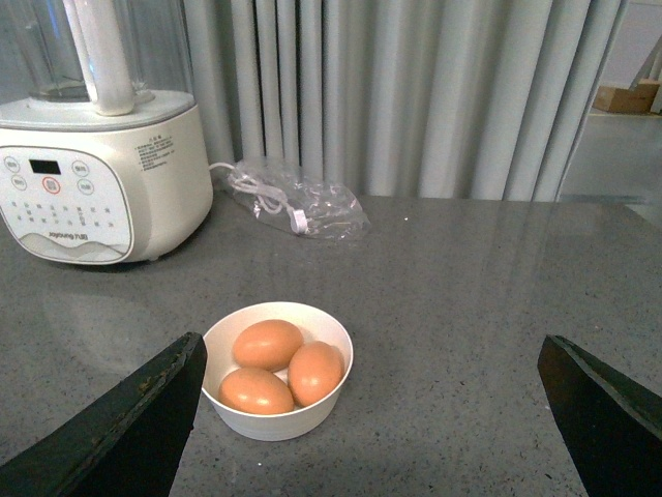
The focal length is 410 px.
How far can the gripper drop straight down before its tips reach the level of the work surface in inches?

The drop is 7.7 inches.

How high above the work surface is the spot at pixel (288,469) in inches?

It's 0.0 inches up.

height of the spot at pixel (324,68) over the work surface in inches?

It's 7.9 inches up.

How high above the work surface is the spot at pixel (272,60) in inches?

Its height is 8.2 inches.

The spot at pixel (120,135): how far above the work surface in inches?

It's 6.4 inches up.

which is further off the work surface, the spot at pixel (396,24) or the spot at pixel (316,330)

The spot at pixel (396,24) is higher.

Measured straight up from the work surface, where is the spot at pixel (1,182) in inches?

It's 4.7 inches up.

